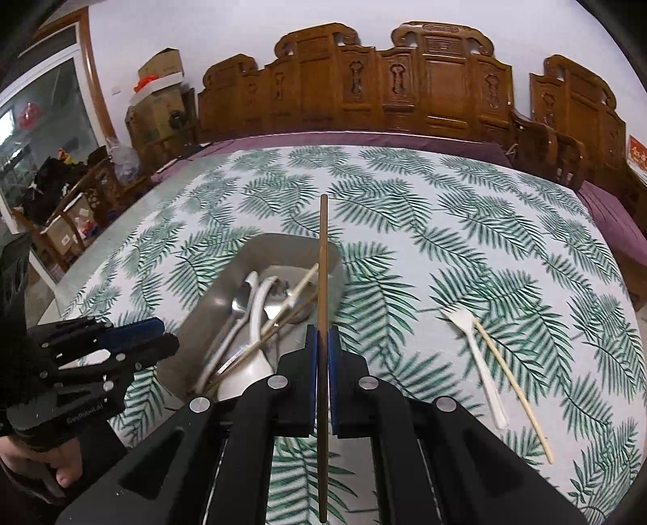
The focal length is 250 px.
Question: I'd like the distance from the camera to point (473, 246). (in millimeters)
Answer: The z-distance from the camera to point (473, 246) is 305 mm.

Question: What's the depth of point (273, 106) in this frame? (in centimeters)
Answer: Along the camera's viewing axis, point (273, 106) is 128.6 cm out.

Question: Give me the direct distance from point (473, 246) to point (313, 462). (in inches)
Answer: The segment joining point (473, 246) and point (313, 462) has a length of 12.9 in.

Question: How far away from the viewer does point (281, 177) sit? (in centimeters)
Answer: From the lens, point (281, 177) is about 54.5 cm away.

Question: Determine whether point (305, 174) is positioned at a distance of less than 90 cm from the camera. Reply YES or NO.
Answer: YES

